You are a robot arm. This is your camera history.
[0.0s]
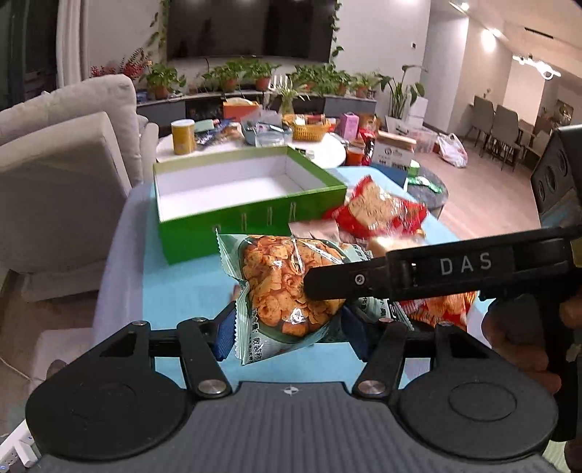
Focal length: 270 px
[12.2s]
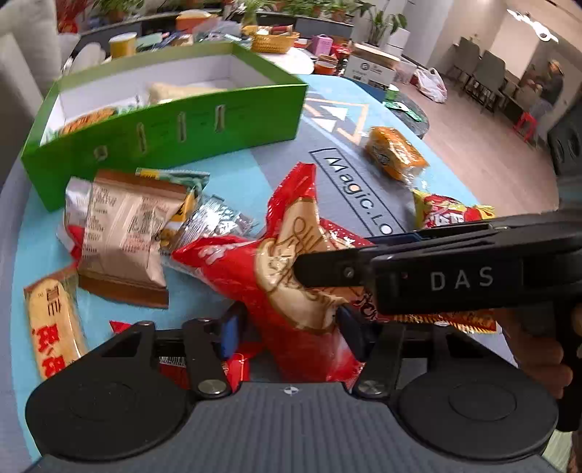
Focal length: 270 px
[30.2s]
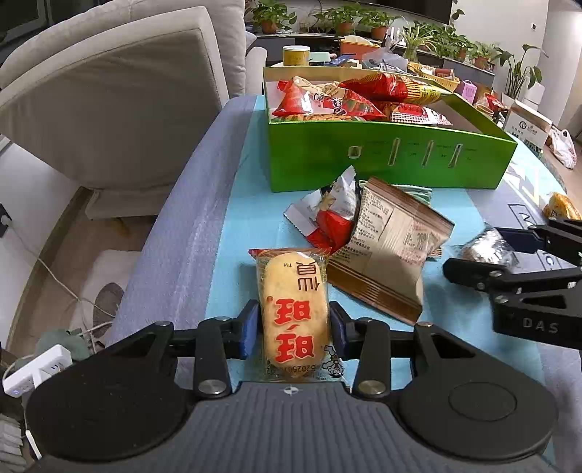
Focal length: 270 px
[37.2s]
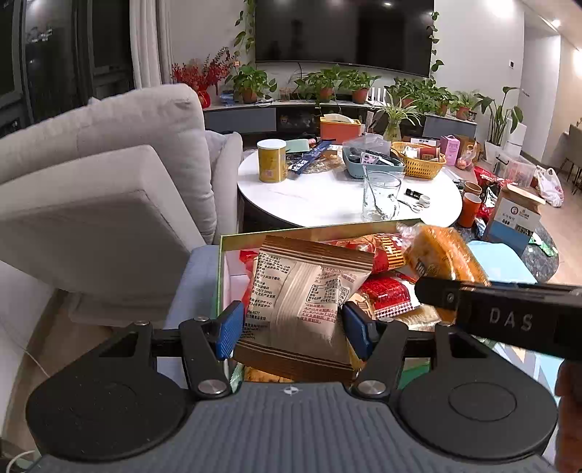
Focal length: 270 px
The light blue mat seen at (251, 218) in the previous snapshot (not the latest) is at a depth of 0.222 m.
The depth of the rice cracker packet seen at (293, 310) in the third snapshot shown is 0.138 m.
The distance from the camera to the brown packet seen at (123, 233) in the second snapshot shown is 0.148 m.
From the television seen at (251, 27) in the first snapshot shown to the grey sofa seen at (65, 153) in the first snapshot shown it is 2.364 m.
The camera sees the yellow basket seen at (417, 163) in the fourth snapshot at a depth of 0.810 m.
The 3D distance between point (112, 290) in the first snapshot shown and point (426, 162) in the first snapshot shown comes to 2.820 m.
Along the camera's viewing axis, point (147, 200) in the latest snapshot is 0.289 m out.
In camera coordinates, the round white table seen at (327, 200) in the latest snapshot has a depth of 0.721 m.
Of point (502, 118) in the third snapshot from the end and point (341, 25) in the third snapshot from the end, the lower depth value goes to point (341, 25) in the third snapshot from the end.
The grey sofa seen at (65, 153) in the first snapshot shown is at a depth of 0.327 m.
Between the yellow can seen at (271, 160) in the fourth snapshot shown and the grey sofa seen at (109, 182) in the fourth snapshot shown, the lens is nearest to the grey sofa.
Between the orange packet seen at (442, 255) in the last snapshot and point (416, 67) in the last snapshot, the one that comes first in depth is the orange packet seen at (442, 255) in the last snapshot.
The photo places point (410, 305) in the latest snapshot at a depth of 0.265 m.
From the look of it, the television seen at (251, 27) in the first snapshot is 1.853 m from the camera.
